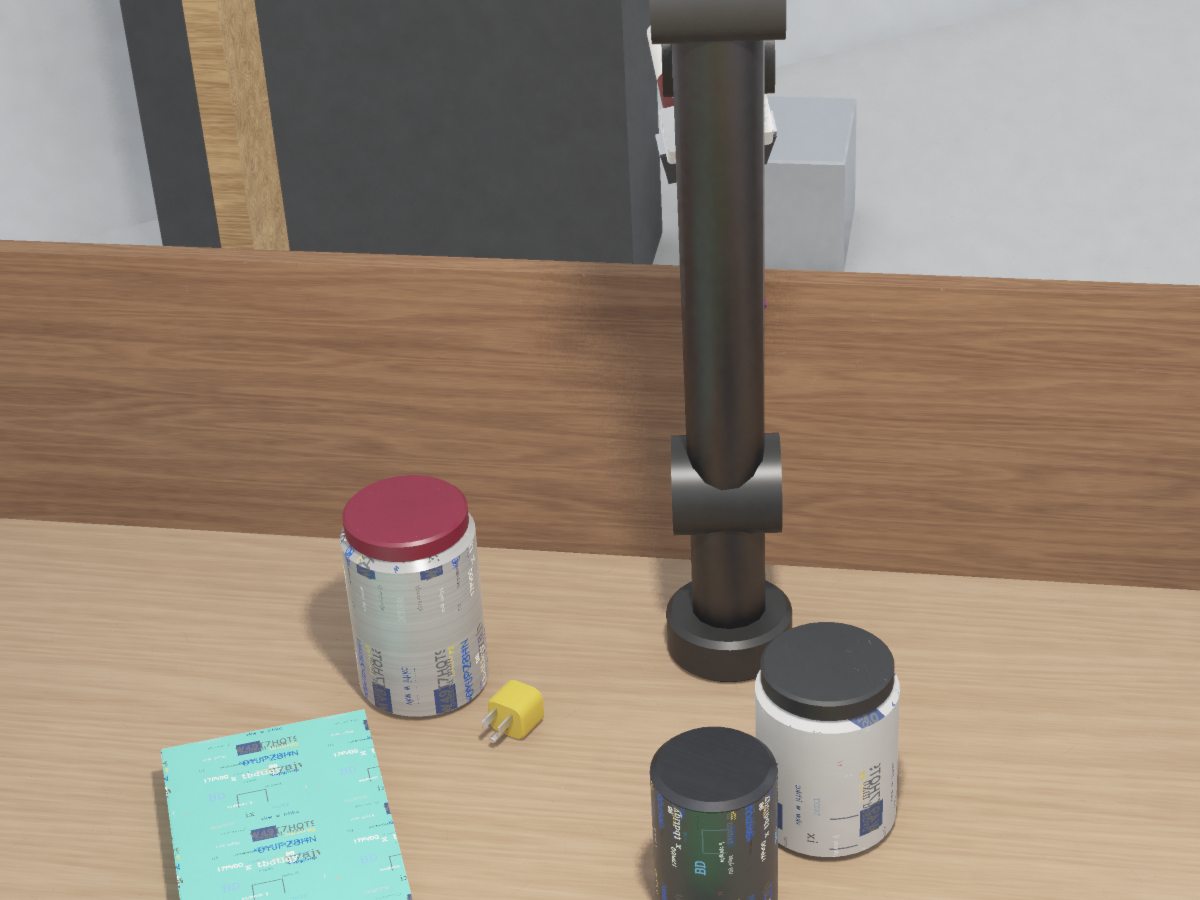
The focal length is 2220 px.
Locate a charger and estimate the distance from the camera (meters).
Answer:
(514,710), 1.470 meters

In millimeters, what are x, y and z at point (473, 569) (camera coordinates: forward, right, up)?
(1472, -84, -79)

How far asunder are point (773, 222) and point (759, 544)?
224.4 centimetres

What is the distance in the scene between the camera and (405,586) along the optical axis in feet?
4.730

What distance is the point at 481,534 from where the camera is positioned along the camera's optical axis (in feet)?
6.164

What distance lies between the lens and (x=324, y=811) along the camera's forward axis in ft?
4.567

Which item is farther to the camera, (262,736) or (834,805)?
(262,736)

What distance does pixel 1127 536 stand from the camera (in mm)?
1771

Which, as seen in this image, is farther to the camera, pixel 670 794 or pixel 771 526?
pixel 771 526

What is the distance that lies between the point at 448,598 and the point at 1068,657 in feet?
1.410

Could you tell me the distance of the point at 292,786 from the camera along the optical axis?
141.3 centimetres

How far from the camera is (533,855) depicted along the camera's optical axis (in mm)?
1392

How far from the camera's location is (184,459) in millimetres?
1888

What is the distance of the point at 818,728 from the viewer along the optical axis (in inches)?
51.85

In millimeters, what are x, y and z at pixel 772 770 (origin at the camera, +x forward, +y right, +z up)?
(1286, 100, -185)

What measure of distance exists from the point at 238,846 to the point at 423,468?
0.538m

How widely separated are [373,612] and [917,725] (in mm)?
368

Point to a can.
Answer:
(714, 817)
